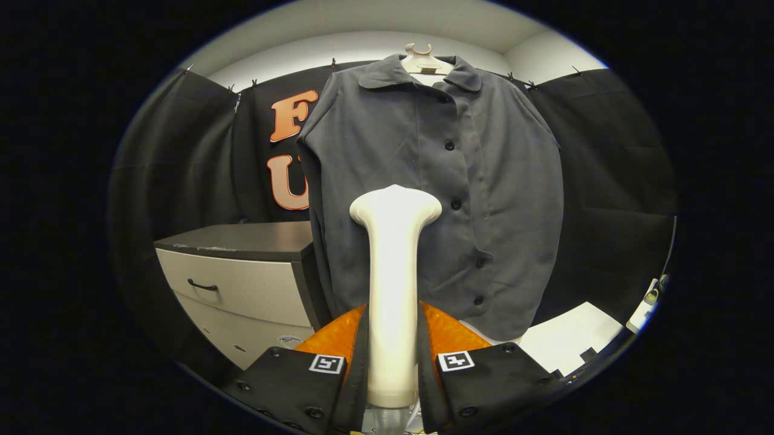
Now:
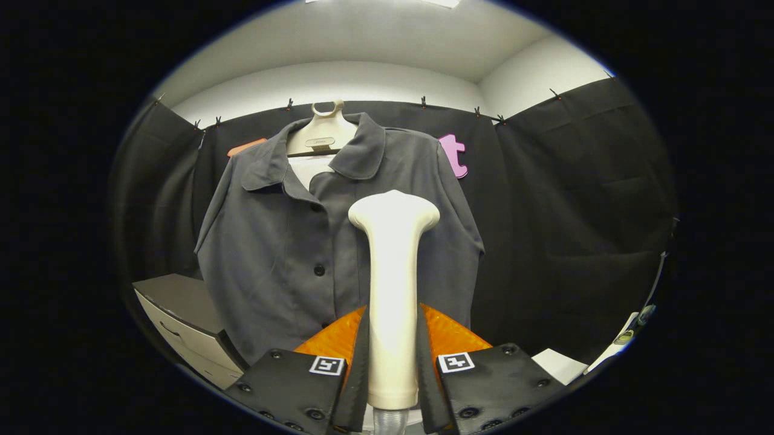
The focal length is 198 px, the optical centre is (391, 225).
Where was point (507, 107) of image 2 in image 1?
[535, 75]
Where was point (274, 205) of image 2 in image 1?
[397, 99]
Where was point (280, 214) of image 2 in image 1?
[407, 103]
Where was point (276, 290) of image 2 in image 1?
[408, 166]
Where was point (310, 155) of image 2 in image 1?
[421, 73]
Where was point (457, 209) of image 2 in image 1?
[539, 121]
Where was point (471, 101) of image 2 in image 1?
[501, 68]
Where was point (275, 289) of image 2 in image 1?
[407, 166]
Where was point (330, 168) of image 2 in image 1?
[445, 81]
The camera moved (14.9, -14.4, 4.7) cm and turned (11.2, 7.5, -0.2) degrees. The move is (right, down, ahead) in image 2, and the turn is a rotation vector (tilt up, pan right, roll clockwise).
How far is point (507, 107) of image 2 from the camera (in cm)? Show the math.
In image 1: (535, 75)
Lens distortion: too large to triangulate
Depth ≈ 110.2 cm
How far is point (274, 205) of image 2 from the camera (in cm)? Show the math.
In image 1: (397, 99)
Lens distortion: too large to triangulate
Depth ≈ 24.5 cm
